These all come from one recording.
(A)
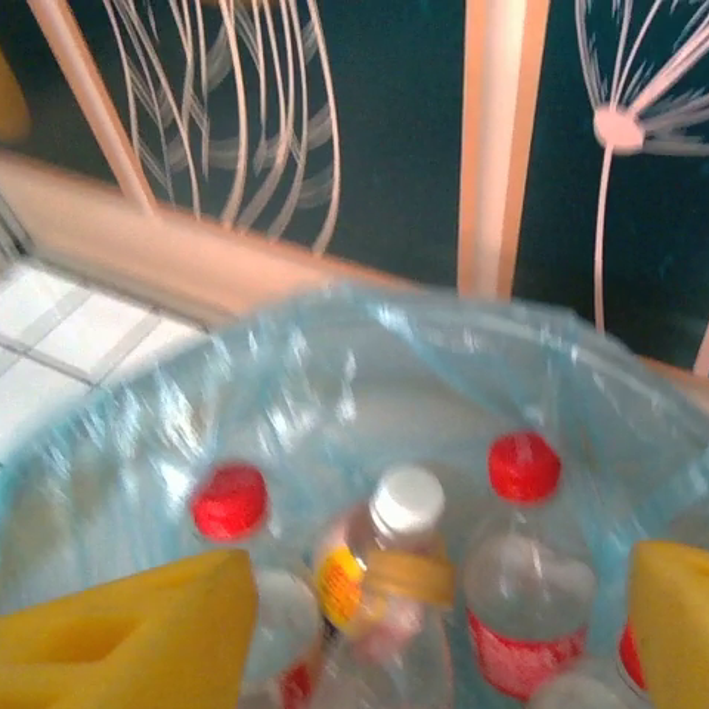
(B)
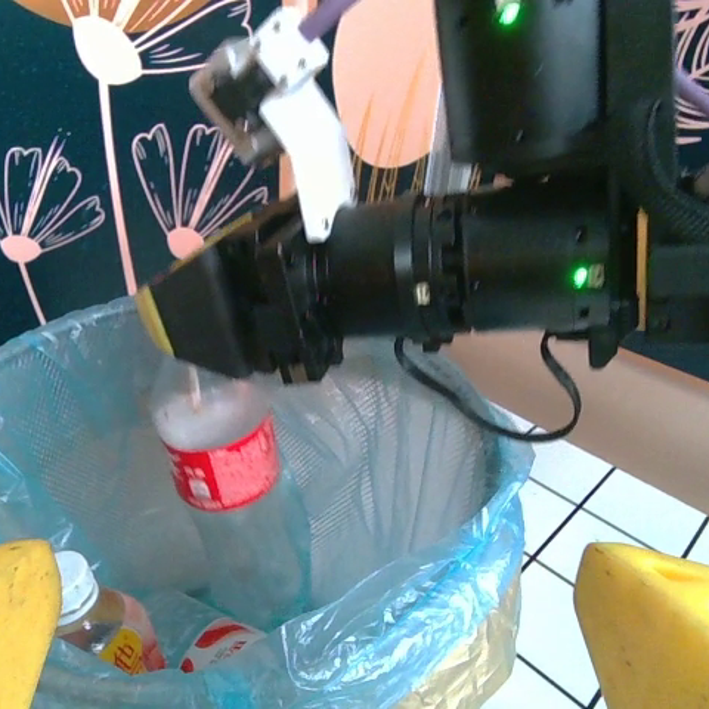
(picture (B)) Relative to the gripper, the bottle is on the left.
